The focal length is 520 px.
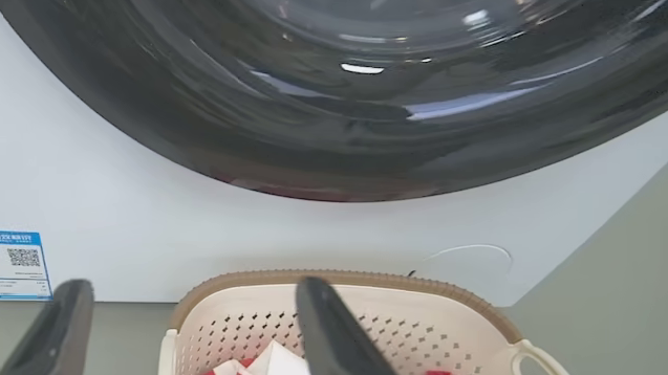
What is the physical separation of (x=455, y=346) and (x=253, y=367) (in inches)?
7.24

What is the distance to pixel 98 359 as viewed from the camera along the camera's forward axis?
1.423ft

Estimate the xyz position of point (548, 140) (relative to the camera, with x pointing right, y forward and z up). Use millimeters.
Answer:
(137, 381, 30)

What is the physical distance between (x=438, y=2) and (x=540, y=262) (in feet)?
1.123

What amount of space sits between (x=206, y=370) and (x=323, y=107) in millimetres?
246

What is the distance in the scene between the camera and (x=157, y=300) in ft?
1.604

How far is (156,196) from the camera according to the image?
0.393m

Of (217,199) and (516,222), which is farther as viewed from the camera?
(516,222)

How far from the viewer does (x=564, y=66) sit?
351 millimetres

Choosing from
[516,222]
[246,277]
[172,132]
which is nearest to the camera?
[172,132]

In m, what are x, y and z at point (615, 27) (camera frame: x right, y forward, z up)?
(0.157, 0.341, 0.091)

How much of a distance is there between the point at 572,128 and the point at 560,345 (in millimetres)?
334

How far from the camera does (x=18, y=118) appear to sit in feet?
1.019

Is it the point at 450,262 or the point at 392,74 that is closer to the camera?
the point at 392,74

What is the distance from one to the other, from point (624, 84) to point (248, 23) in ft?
0.769

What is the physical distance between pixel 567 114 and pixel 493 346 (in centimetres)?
20.0

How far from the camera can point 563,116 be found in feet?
1.218

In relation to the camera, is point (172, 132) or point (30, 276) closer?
point (172, 132)

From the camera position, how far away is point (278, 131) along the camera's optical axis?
1.110 feet

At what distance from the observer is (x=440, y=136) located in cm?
36.4

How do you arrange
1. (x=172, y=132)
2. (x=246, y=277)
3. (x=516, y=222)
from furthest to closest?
1. (x=516, y=222)
2. (x=246, y=277)
3. (x=172, y=132)

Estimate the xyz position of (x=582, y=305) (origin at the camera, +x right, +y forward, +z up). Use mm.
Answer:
(281, 666, -138)

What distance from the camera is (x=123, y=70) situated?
284 mm
